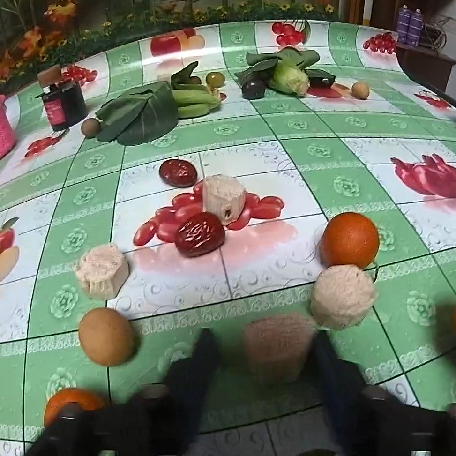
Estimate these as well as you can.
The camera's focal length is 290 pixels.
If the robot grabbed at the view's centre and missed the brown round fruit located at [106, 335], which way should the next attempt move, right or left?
left
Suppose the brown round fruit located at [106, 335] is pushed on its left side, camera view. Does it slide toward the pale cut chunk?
yes
